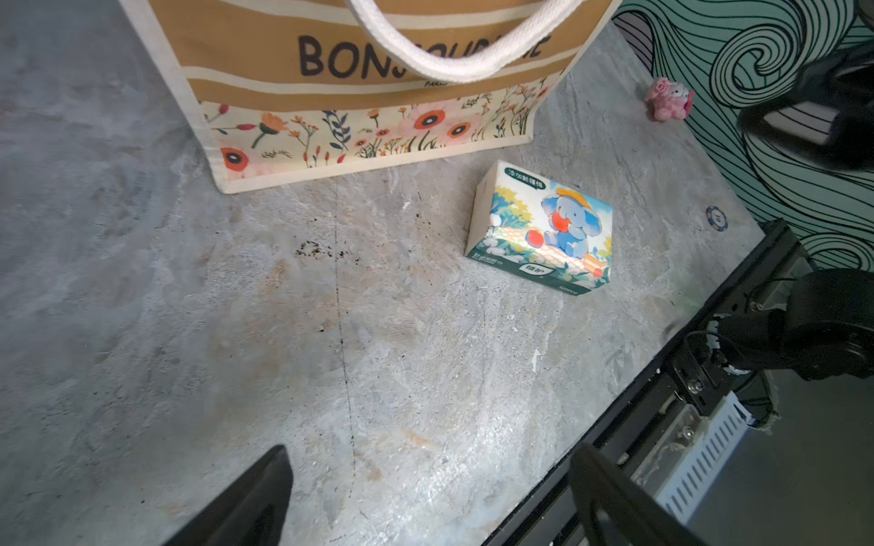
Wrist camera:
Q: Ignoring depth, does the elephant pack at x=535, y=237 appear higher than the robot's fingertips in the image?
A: yes
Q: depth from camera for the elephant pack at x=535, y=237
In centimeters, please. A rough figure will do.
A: 30
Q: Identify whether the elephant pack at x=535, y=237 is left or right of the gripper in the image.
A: right
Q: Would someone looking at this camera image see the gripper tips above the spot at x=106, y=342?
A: no
